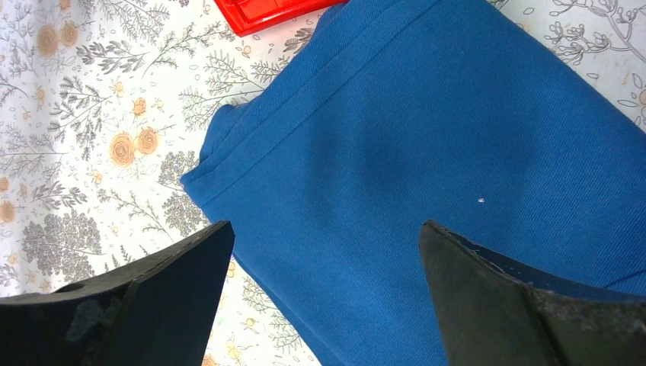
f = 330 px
- Is the spot at pixel (111,211) in front of the spot at pixel (327,67), as seen from the camera?
- nope
- How far back is the spot at pixel (23,215) relative to the spot at pixel (406,129), as seen by the camera?
- It's 21.1 cm deeper.
- How far does the spot at pixel (602,297) sit from the spot at pixel (436,47)?
- ~19.3 cm
- How far do you reckon the spot at pixel (111,211) is from the spot at pixel (406,129)?
- 35.1 cm or so.
- Between the spot at pixel (602,297) and the spot at pixel (436,47), which is further from where the shot was taken?
- The spot at pixel (436,47) is the more distant one.
- The spot at pixel (371,175) is less than 42 cm from camera, true?
- yep
